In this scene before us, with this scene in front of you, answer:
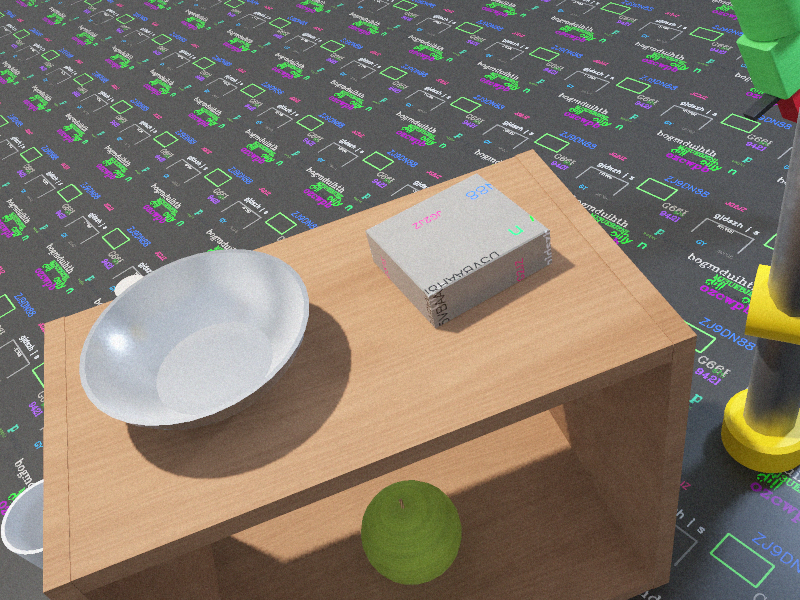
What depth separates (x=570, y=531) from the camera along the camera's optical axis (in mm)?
644

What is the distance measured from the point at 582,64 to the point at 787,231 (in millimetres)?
737

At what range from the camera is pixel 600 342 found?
0.43 meters

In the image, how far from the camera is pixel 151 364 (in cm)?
46.8

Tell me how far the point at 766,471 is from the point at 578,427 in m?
0.16

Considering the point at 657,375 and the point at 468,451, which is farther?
the point at 468,451

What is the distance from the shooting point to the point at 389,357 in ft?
1.47

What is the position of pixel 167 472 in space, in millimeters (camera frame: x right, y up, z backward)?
(-122, -90, -419)

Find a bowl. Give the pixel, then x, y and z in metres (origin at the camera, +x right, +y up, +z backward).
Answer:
[195, 340], at (-0.123, -0.024, -0.480)

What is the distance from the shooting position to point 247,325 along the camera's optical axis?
481 mm

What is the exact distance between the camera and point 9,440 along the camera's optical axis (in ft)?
2.77

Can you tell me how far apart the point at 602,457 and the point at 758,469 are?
146mm

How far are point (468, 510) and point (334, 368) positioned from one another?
0.921 ft

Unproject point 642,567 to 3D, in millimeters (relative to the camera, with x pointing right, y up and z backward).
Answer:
(186, -205, -613)

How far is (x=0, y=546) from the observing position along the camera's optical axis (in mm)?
752

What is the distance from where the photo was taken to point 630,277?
0.46 meters

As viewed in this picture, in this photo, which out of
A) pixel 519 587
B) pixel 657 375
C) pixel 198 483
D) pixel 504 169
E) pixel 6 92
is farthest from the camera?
pixel 6 92

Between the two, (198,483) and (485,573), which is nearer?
(198,483)
